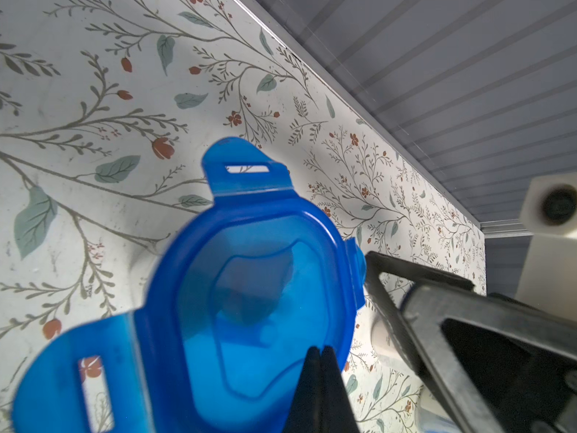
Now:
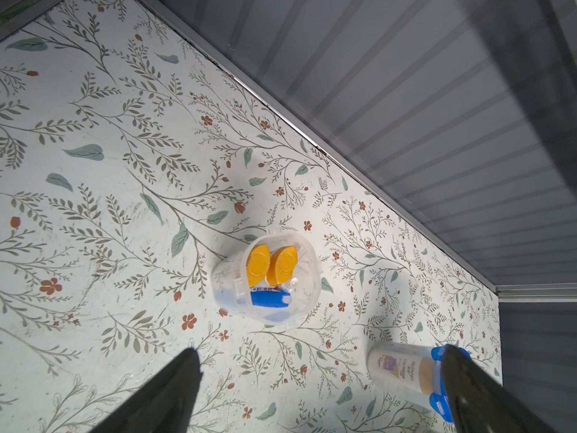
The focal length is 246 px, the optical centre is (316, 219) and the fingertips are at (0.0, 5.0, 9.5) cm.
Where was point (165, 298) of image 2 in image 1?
[21, 338]
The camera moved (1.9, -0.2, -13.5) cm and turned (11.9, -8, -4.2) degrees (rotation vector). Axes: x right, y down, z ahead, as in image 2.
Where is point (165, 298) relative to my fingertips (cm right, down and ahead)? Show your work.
Same point in image 1: (21, 338)
Lens distortion: small
Corrected for the turn = (21, 338) rotated by (-11.9, 8, 4.2) degrees = (58, 363)
Parallax in x = 58 - 165 = -107 px
Pixels from centre = 58 - 316 = -258 px
Depth = (focal length · move right - pixels from centre · move ahead) / parallax = (246 · 1.9 - (-258) · (-13.5)) / (-107) = (467.4 - 3483) / (-107) = -3015.6 / (-107) = 28.2 cm
Right of the camera ≈ -17.4 cm
Down from the camera ≈ 8.4 cm
From the fingertips = (right, down, depth) - fingertips = (-17.4, 8.4, 28.2) - (0.0, 5.0, 9.5) = (-17.4, 3.4, 18.7) cm
Would closing now pinch that exact spot? no
